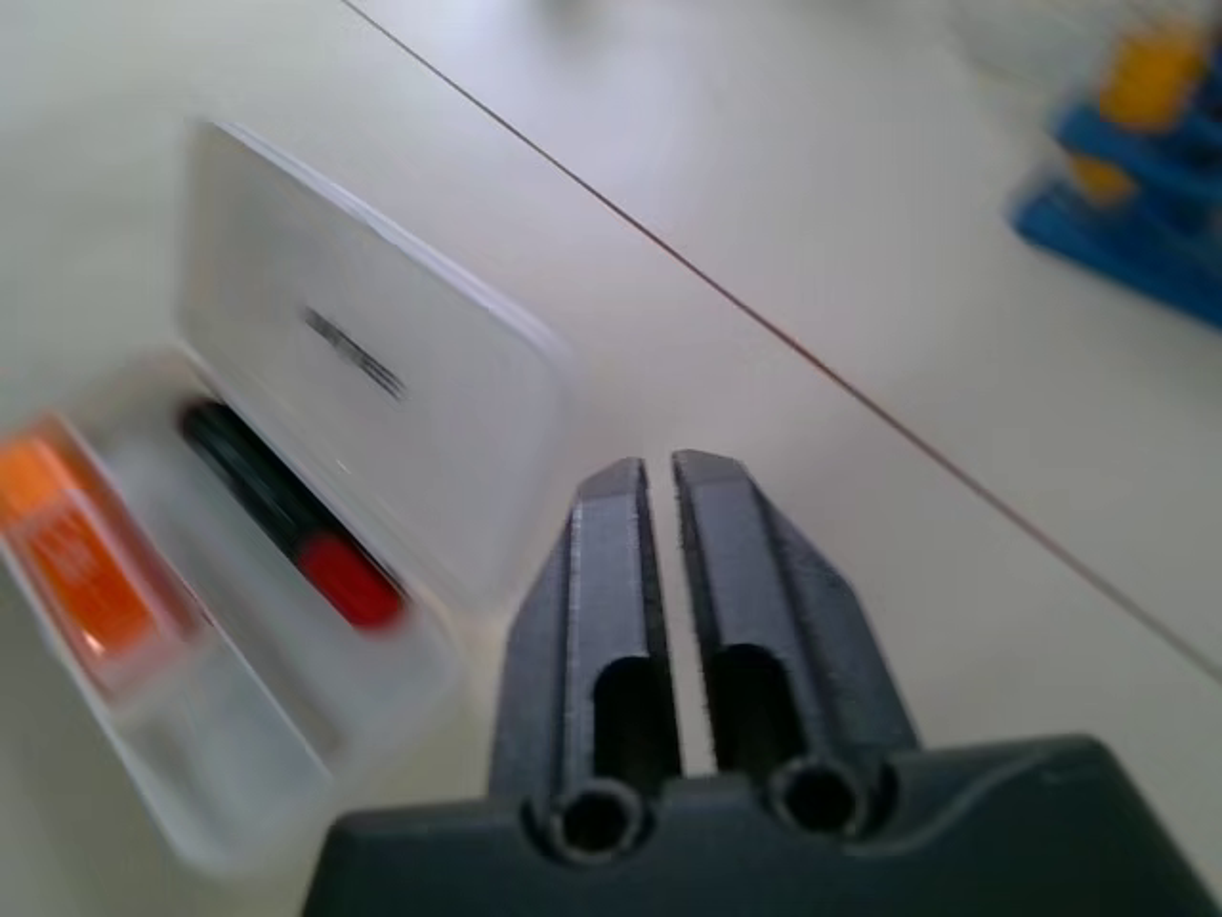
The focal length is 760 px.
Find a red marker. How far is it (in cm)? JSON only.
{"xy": [277, 501], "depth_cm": 24.4}
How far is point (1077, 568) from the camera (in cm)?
25.3
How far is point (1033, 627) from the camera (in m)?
0.239
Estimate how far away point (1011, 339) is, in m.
0.320
